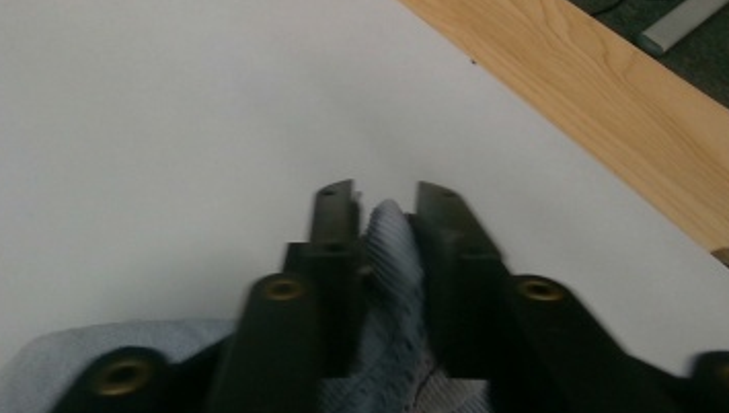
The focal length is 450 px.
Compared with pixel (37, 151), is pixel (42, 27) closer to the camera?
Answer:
No.
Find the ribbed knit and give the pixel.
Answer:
(389, 290)
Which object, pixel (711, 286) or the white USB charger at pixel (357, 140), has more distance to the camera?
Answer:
I can't spot any white USB charger.
